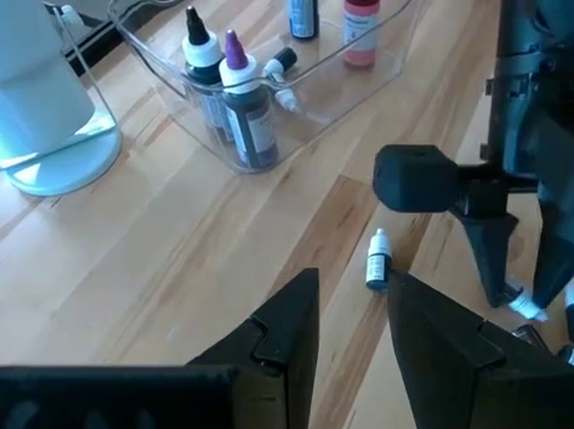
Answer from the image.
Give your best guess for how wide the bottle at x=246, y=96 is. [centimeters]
3.5 centimeters

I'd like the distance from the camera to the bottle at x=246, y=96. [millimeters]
290 millimeters

